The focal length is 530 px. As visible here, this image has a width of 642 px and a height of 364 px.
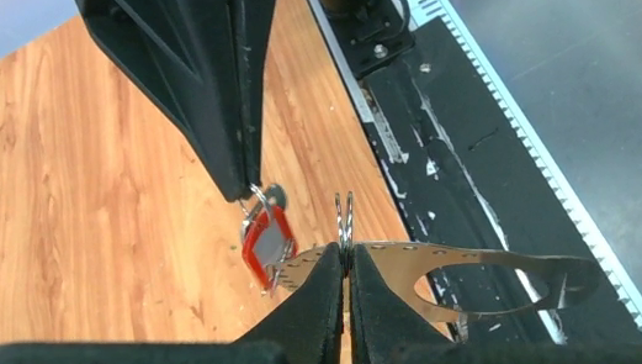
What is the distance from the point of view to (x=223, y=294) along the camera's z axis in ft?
1.59

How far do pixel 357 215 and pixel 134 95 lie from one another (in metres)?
0.34

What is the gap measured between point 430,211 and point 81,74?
0.51 meters

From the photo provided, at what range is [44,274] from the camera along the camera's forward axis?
579mm

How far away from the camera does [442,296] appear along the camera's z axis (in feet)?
1.35

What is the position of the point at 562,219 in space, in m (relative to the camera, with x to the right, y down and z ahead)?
(0.186, 0.028, 0.398)

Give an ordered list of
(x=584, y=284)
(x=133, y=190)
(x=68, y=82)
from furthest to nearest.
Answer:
1. (x=68, y=82)
2. (x=133, y=190)
3. (x=584, y=284)

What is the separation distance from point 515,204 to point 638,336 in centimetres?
12.7

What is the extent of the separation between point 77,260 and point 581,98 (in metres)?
0.52

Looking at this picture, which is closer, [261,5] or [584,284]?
[261,5]

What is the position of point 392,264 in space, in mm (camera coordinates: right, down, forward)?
(24, 27, 176)

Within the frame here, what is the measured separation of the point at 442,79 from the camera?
49.4 centimetres

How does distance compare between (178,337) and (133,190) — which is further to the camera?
(133,190)

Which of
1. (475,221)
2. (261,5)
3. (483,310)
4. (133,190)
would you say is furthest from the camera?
(133,190)

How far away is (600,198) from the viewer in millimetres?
395

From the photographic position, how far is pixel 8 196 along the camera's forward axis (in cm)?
65.8

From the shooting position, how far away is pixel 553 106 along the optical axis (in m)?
0.44

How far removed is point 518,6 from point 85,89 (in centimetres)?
52.7

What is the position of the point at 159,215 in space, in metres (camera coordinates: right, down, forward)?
(-0.165, 0.034, 0.555)

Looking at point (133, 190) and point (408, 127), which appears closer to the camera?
point (408, 127)

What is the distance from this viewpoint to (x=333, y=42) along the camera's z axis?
56.7 cm

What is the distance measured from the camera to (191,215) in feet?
1.77

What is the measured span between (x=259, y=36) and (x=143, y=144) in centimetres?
49.1
